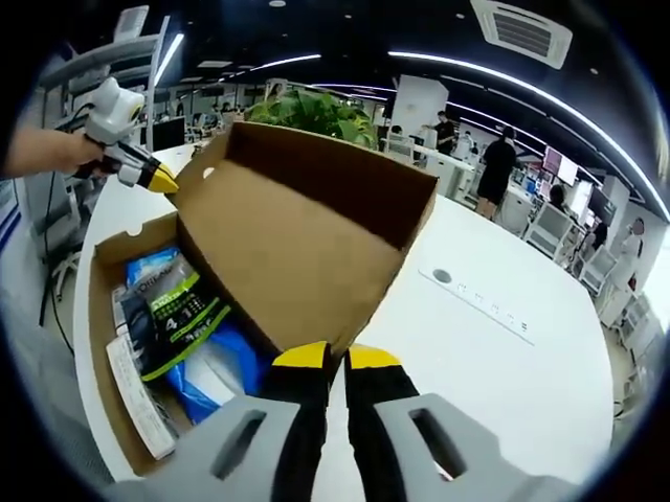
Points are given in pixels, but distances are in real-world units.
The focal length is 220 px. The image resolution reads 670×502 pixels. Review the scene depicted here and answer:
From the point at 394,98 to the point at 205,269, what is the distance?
6.192m

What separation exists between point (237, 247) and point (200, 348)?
0.342 feet

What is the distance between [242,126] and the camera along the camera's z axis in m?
0.263

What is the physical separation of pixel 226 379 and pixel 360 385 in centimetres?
13.8

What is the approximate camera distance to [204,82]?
13.598ft

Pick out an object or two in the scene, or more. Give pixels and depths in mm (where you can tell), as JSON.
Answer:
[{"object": "blue-and-white plastic bag", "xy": [215, 366], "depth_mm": 149}, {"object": "white table", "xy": [504, 366], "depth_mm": 222}, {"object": "brown cardboard shoe box", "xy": [101, 266]}, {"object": "leafy potted plant", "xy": [314, 111], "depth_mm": 449}, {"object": "socket strip", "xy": [483, 297], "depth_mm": 350}, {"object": "green-and-black packet", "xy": [173, 307], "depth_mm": 179}]

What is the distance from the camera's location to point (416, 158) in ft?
9.786

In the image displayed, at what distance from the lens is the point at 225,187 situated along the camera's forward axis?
9.99 inches

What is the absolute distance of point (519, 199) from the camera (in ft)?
6.397

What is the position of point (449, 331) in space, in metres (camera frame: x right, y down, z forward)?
(0.169, 0.124, 0.279)

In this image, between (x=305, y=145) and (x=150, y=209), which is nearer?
(x=305, y=145)

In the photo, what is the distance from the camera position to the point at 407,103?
174.16 inches

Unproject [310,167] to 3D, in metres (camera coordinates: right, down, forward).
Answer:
(-0.026, -0.082, 0.217)

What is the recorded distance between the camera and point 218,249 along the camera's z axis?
0.204 m

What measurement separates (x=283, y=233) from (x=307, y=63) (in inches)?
252.68

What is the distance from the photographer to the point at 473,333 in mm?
278

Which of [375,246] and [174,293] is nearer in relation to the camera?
[375,246]

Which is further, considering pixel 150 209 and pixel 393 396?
pixel 150 209
